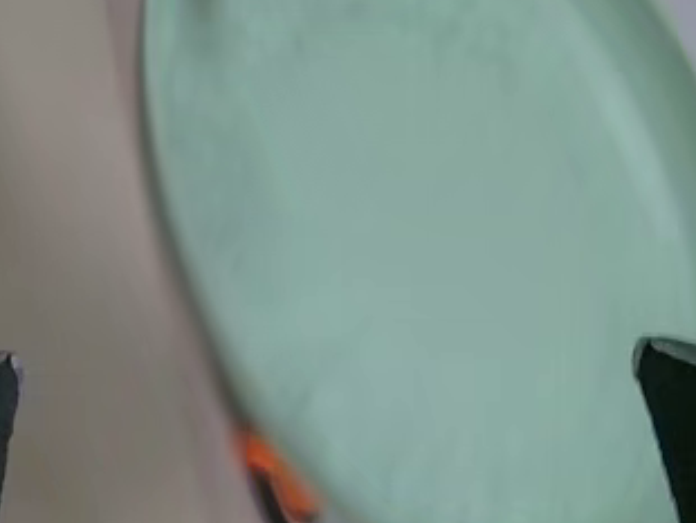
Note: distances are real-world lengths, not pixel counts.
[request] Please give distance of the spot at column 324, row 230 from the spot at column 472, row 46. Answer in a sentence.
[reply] From the spot at column 324, row 230 to the spot at column 472, row 46 it is 8.1 cm.
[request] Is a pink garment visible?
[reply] no
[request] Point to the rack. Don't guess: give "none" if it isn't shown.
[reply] none
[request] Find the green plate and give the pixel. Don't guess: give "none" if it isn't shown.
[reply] column 429, row 236
